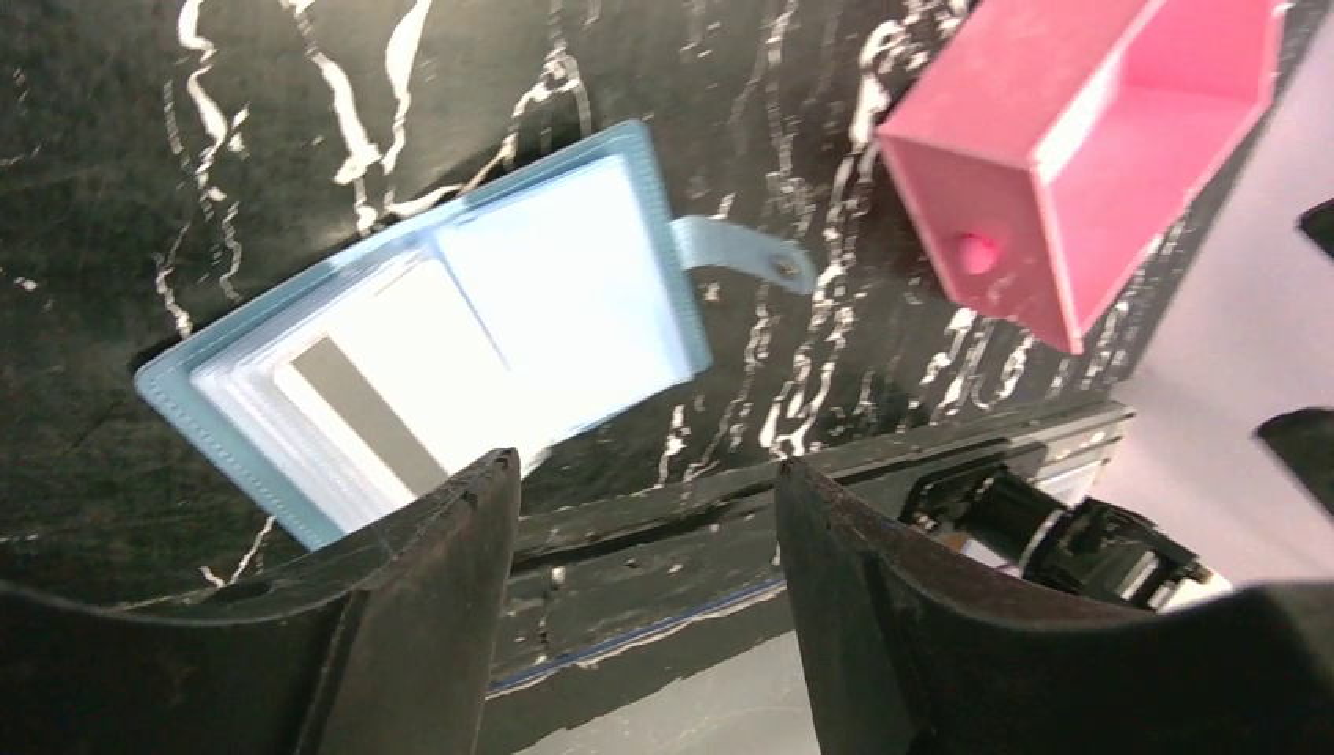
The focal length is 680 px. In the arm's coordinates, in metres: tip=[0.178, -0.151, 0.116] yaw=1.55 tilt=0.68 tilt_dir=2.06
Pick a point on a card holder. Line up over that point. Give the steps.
Card holder: pixel (493, 323)
Spot straight below the gripper: (479, 312)
Offset right in the picture ≈ 0.004 m
Offset up in the picture ≈ -0.006 m
Picture right, in the arm's axes = (cos(yaw), sin(yaw)) = (cos(1.55), sin(1.55)) = (0.021, 1.000)
Picture up, in the arm's axes = (-sin(yaw), cos(yaw)) = (-1.000, 0.021)
Move = offset right × picture right + offset up × picture up = 0.004 × (0.021, 1.000) + (-0.006) × (-1.000, 0.021) = (0.006, 0.004) m
Target = tip + move = (0.178, -0.151) + (0.006, 0.004) = (0.184, -0.147) m
Length of the move = √(0.006² + 0.004²) = 0.007 m
Lined up to begin with (within 0.02 m)? 0.007 < 0.02, so yes
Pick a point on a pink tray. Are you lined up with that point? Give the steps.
Pink tray: pixel (1127, 103)
Spot straight below the gripper: (479, 312)
Offset right in the picture ≈ 0.402 m
Offset up in the picture ≈ 0.022 m
Picture right, in the arm's axes = (cos(yaw), sin(yaw)) = (cos(1.55), sin(1.55)) = (0.021, 1.000)
Picture up, in the arm's axes = (-sin(yaw), cos(yaw)) = (-1.000, 0.021)
Move = offset right × picture right + offset up × picture up = 0.402 × (0.021, 1.000) + 0.022 × (-1.000, 0.021) = (-0.014, 0.402) m
Target = tip + move = (0.178, -0.151) + (-0.014, 0.402) = (0.164, 0.251) m
Length of the move = √((-0.014)² + 0.402²) = 0.402 m
Lined up (within 0.02 m)? 0.402 ≥ 0.02, so no
